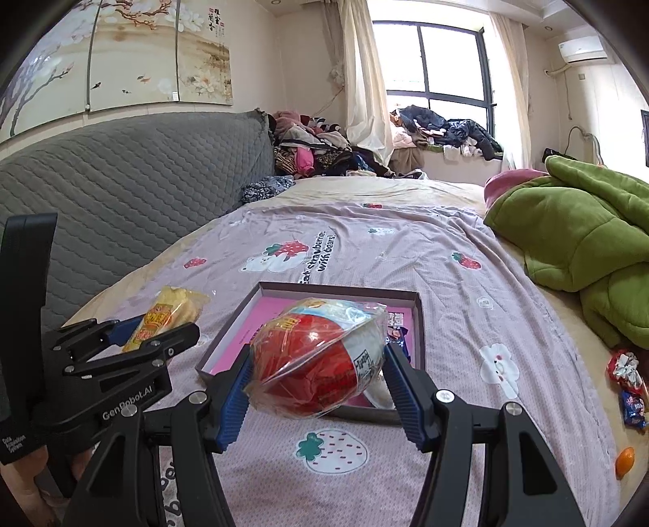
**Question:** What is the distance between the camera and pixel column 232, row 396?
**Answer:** approximately 7.9 cm

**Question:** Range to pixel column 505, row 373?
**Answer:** approximately 26.1 cm

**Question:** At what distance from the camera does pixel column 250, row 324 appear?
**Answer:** approximately 41.8 cm

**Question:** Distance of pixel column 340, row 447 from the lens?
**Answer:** approximately 22.6 cm

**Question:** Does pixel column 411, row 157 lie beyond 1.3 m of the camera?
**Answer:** yes

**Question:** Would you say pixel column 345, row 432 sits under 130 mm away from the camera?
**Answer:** no

